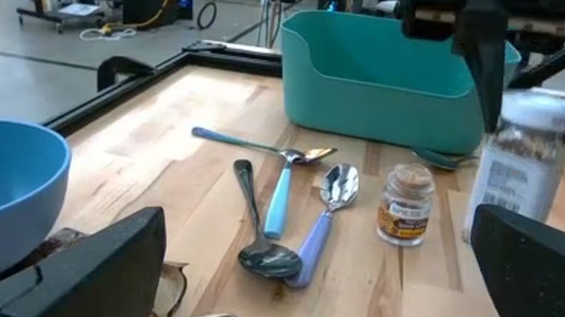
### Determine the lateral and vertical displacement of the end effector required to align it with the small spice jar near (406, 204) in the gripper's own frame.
Right 88mm / down 110mm.

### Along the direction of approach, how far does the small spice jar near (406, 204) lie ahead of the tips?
224mm.

